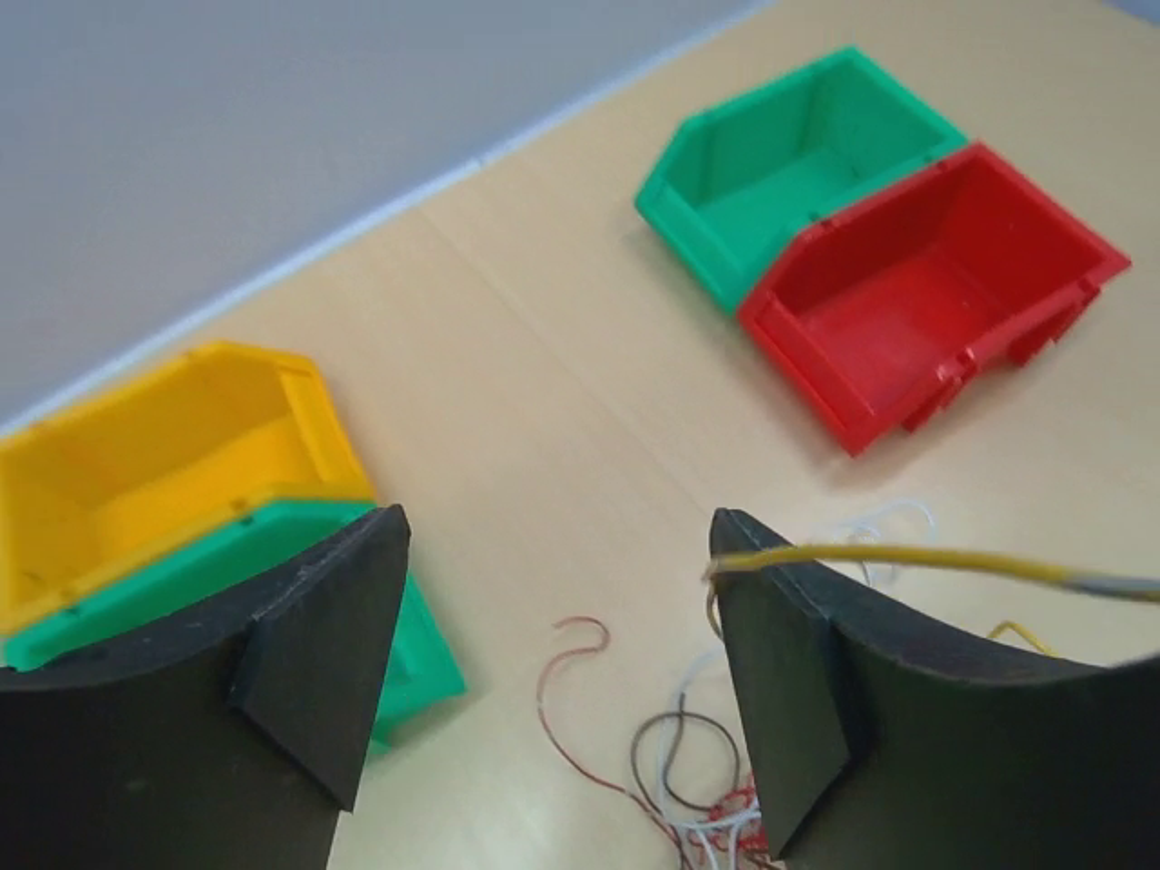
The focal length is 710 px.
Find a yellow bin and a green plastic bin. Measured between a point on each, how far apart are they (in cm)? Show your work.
Yellow bin: at (122, 479), depth: about 43.8 cm
Green plastic bin: at (783, 154), depth: about 52.5 cm
Difference in the image plane: about 49.7 cm
Depth difference = 52.5 - 43.8 = 8.7 cm
Distance = sqrt(difference in the image plane^2 + depth difference^2) = sqrt(49.7^2 + 8.7^2) = 50.5 cm
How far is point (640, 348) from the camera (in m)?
0.478
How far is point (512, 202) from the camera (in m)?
0.554
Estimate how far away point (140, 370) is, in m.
0.503
